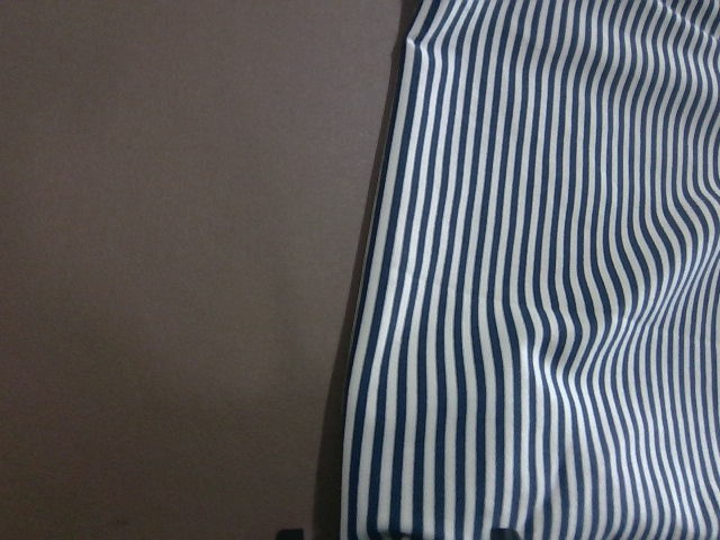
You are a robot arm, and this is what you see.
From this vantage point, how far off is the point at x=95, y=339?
0.159 m.
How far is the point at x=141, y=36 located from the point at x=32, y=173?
0.057 m.
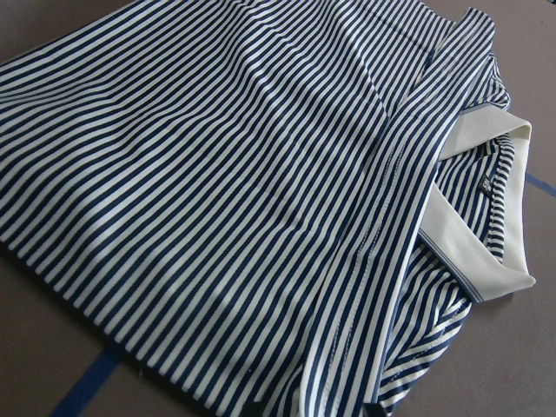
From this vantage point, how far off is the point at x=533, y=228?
0.310 m.
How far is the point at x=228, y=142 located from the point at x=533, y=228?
0.243 m.
